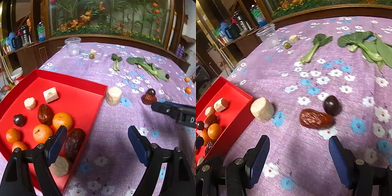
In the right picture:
I'd like the distance from the camera to the pale cylinder at x=262, y=109.
Approx. 18.8 cm.
Give your best guess for how wide the pale cylinder at x=262, y=109 is.
Approx. 4.2 cm.
What's the z-distance of the pale chunk at x=294, y=38 from the camera?
Approx. 36.7 cm.
